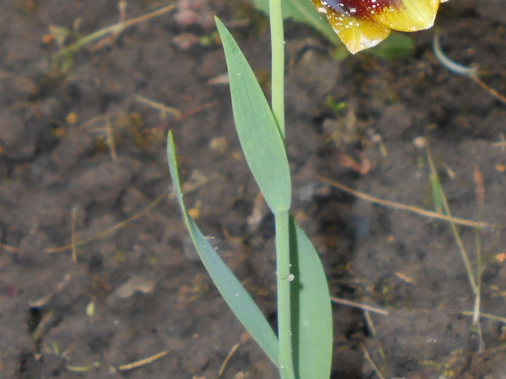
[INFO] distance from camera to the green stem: 19.2 centimeters
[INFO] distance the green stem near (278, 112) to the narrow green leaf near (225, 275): 3.0 centimeters
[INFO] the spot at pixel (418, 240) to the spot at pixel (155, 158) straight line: 6.9 centimeters
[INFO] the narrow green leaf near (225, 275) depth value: 19.9 centimeters
